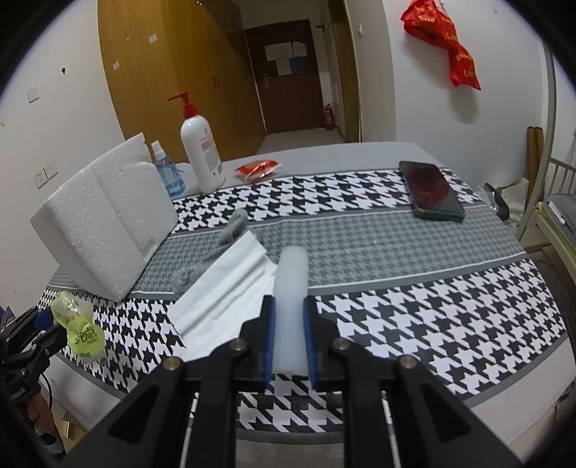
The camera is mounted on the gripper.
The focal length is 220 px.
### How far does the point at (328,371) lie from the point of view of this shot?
0.2 ft

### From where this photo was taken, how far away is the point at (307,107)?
10.5 ft

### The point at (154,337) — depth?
0.6 ft

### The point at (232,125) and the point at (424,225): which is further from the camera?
the point at (232,125)

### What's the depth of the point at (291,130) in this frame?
11.5 ft

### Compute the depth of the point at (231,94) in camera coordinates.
6.4 ft

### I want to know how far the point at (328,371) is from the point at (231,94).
8.5 ft

